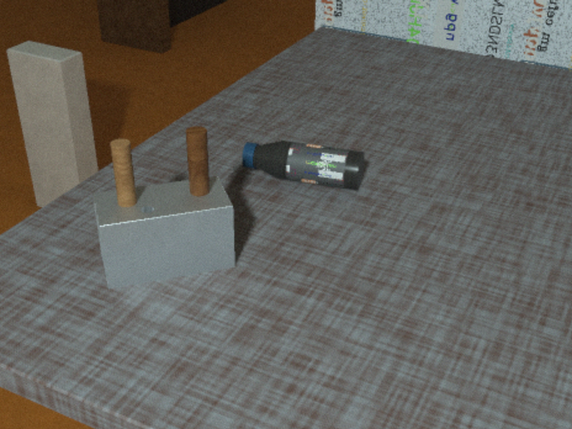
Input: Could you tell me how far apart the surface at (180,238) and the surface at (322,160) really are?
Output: 220 mm
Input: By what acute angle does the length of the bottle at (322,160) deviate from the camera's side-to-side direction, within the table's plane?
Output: 16°
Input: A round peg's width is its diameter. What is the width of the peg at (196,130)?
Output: 19 mm
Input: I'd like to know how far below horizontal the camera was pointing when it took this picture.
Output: 32°
